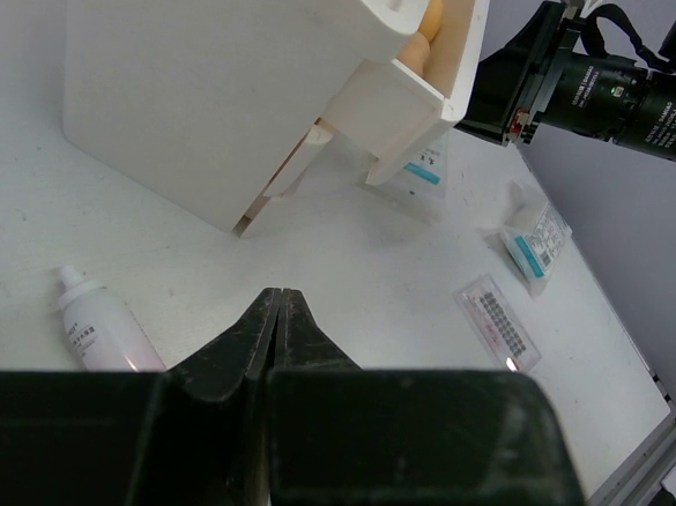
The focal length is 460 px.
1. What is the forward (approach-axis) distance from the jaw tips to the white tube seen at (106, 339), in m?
approx. 0.064 metres
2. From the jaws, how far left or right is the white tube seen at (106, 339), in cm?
12.4 centimetres to the left
